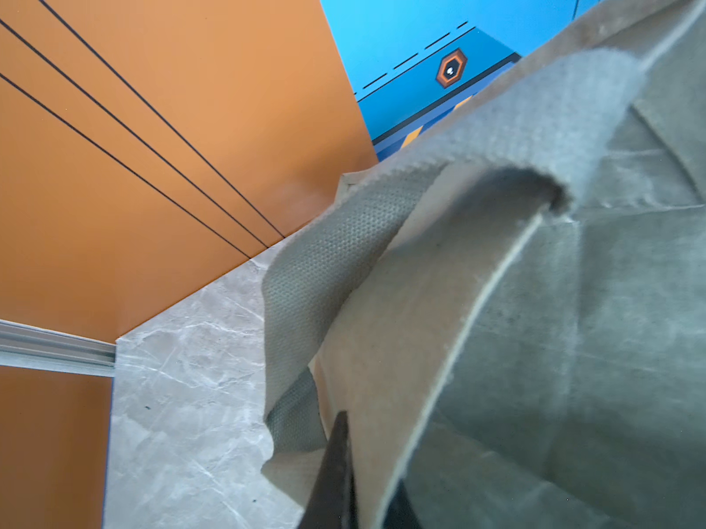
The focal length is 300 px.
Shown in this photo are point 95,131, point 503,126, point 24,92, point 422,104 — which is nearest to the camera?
point 503,126

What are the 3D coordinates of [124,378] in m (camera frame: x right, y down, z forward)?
(-0.399, 0.186, 0.531)

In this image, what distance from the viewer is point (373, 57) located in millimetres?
352

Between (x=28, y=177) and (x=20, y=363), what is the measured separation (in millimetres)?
320

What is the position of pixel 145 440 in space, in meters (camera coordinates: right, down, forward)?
(-0.317, 0.253, 0.467)

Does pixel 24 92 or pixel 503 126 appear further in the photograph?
pixel 24 92

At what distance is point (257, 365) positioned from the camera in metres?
0.450

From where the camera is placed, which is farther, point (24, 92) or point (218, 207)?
point (218, 207)

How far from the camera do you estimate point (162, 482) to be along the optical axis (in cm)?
43.0

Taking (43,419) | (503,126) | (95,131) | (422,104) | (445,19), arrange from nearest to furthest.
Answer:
(503,126), (95,131), (445,19), (422,104), (43,419)

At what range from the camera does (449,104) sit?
440mm

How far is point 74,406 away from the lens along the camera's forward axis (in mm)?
504

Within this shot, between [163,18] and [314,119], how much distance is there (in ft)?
0.561

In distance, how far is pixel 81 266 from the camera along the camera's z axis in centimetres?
42.5

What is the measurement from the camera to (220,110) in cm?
33.7

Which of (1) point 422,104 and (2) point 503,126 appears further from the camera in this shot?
(1) point 422,104

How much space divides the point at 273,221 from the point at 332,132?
16.8 cm

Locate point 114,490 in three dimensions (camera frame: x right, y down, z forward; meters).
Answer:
(-0.350, 0.312, 0.451)

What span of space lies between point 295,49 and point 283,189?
0.179 metres

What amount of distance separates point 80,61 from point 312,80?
21.3 cm

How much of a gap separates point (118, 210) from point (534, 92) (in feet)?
1.525

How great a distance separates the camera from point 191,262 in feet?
1.627

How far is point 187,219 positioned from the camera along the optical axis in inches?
16.91
